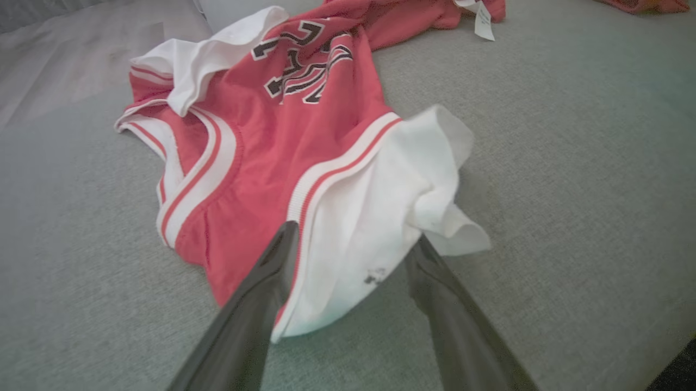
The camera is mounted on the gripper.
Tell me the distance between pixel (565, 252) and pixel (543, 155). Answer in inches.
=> About 2.7 inches, straight-line.
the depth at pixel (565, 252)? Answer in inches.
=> Close to 5.5 inches.
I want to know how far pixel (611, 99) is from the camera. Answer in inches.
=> Roughly 7.9 inches.
